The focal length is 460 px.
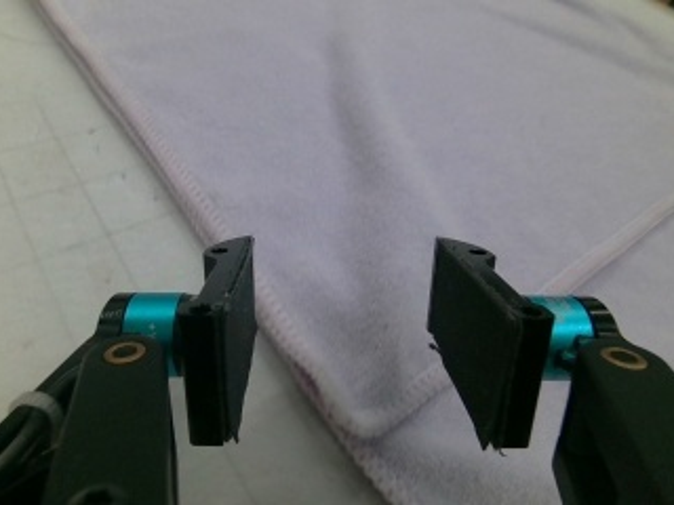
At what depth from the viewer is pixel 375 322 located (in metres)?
0.133

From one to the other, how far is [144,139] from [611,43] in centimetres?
33.7

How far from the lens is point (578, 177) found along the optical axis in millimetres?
209

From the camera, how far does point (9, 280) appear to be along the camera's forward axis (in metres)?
0.111

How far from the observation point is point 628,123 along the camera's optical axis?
25.8cm

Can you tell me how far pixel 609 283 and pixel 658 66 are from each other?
24.2 centimetres

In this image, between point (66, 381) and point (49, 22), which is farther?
point (49, 22)

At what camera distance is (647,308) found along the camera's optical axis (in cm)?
16.6

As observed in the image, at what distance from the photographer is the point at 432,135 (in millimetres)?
202

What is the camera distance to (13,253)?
116 mm

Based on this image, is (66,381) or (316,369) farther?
(316,369)

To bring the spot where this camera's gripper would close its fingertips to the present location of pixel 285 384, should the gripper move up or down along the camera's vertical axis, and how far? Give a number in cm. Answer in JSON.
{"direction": "down", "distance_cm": 2.7}

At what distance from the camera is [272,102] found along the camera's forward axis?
0.188 meters

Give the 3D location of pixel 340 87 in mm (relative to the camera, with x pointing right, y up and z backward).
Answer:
(1, 75, -208)

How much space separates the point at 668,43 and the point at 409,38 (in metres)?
0.241

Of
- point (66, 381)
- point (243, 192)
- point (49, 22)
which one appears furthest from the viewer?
point (49, 22)

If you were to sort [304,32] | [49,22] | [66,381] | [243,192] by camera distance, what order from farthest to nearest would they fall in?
1. [304,32]
2. [49,22]
3. [243,192]
4. [66,381]

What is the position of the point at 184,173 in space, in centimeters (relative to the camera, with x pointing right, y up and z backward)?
(-5.2, 2.7, -15.0)

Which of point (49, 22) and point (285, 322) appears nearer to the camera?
point (285, 322)

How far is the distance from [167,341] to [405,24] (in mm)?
256

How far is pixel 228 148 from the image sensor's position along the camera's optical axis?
0.163 metres

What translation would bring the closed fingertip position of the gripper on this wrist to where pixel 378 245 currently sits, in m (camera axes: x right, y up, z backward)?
(0.012, 0.009, -0.039)

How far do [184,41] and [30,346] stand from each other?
0.155 meters

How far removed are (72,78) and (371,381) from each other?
0.157 meters

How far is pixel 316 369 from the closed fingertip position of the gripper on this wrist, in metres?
0.026

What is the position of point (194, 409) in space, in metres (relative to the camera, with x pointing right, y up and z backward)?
(-0.023, -0.025, -0.071)

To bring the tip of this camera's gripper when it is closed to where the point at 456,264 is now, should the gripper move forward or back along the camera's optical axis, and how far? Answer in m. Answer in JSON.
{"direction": "back", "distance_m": 0.020}
